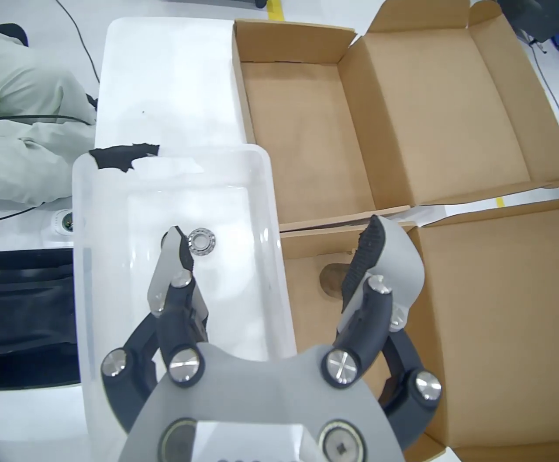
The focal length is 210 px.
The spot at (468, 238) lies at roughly 25.6 centimetres from the camera.
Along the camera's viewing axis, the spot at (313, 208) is 32.7 centimetres out.
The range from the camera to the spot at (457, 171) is 29.2 centimetres.
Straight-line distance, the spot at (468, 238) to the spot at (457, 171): 10.4 centimetres.
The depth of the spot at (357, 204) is 34.2 centimetres.
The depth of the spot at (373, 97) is 32.8 centimetres.
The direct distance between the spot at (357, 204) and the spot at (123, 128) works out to 37.7 centimetres.
